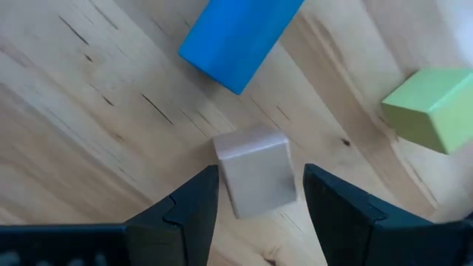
quick check: the blue bar or the lime green block closer to cam? Answer in JSON.
Answer:
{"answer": "blue bar"}
Length of the plain wood cube (longest side)? Give it in centimeters. Answer in JSON.
Answer:
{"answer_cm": 4}
Set the gripper width for the plain wood cube: how wide is it? Give it in centimeters. Answer in JSON.
Answer:
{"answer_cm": 3}
Checking: how far is the plain wood cube from my camera right now? Give it in centimeters. Answer in JSON.
Answer:
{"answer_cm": 10}
